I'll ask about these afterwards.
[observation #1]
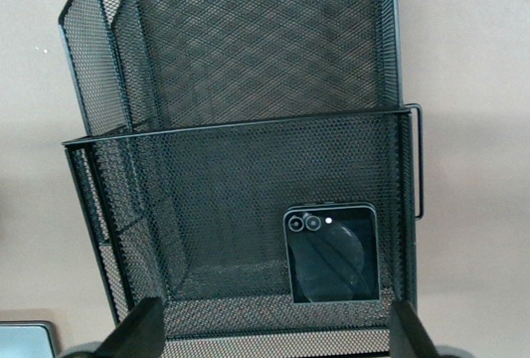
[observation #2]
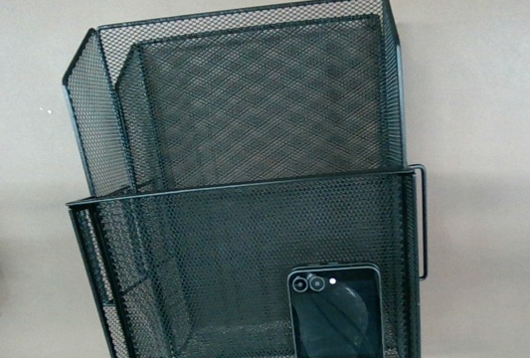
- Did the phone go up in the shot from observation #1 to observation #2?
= no
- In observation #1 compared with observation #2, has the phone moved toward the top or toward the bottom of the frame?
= toward the top
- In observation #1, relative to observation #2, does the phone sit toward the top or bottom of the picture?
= top
